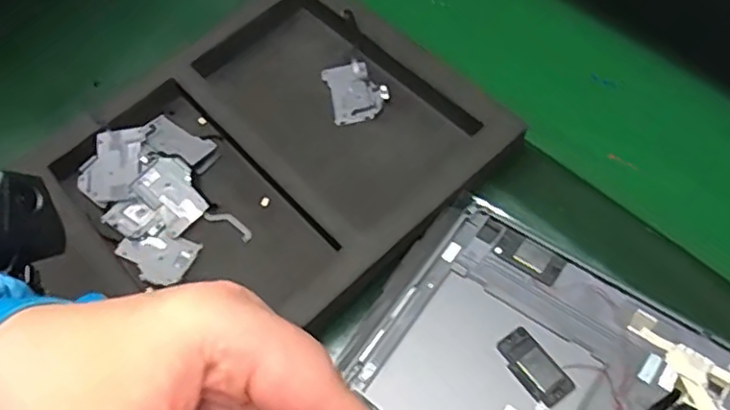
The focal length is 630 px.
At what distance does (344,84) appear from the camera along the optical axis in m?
0.432

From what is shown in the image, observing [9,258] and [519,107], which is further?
[519,107]

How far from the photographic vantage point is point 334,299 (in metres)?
0.342

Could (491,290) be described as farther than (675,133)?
No

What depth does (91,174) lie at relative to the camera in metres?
0.408

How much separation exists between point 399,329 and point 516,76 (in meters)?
0.255

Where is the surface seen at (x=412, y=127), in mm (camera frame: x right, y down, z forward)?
(31, -50, 405)

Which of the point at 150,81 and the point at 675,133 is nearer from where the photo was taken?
the point at 150,81

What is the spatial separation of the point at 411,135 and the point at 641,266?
15.7cm

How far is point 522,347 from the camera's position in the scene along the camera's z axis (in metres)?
0.325

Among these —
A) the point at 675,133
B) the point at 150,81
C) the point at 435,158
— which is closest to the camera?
the point at 435,158

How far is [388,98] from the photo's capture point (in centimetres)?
42.3

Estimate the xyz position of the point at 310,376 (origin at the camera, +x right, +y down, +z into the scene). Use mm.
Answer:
(-14, 44, 161)

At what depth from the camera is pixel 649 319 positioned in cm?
32.8

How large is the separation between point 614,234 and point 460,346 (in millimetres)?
126

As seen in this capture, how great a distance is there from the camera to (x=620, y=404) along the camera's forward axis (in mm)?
309

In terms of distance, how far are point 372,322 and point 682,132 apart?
297 millimetres

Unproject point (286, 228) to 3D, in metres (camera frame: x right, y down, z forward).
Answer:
(-0.048, 0.014, 0.383)

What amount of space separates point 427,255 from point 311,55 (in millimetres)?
179

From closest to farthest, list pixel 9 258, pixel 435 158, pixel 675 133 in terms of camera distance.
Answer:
pixel 9 258 < pixel 435 158 < pixel 675 133

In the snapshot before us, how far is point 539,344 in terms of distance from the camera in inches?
12.85

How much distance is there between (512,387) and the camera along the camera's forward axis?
0.319 metres
